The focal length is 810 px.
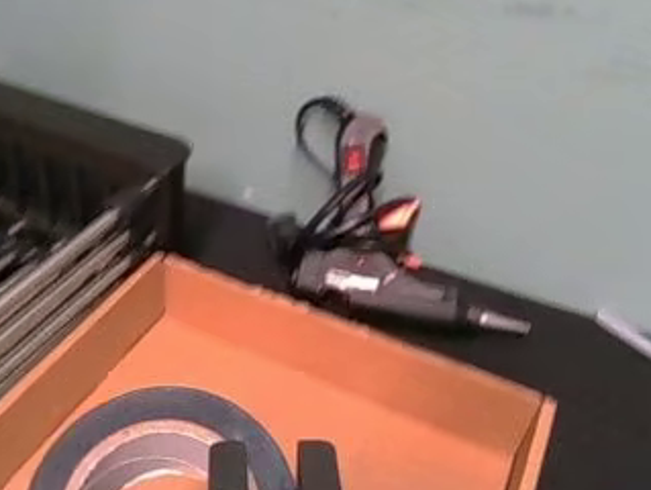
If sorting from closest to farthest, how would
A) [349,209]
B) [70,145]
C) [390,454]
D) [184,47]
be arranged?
[390,454] → [70,145] → [349,209] → [184,47]

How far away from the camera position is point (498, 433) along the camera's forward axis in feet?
1.224

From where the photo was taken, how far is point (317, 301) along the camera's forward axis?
0.448 m

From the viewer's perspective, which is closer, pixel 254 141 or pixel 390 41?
pixel 390 41

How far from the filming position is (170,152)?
39.8 centimetres

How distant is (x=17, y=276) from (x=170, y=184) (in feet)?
0.373

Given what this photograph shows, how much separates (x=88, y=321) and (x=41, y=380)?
0.038 m

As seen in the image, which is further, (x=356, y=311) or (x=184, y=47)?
(x=184, y=47)

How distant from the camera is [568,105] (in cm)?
40.5

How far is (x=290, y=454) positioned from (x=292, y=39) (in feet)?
0.736

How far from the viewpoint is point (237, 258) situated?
1.572 ft

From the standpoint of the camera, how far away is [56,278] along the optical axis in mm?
354

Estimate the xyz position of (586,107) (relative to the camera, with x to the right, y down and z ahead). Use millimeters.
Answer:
(126, -67, 402)

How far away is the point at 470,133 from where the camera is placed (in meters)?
0.433

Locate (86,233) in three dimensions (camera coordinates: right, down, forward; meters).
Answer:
(-0.107, -0.005, 0.353)

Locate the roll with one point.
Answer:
[149, 482]

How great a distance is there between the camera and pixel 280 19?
0.442 meters

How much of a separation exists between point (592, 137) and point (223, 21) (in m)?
0.210
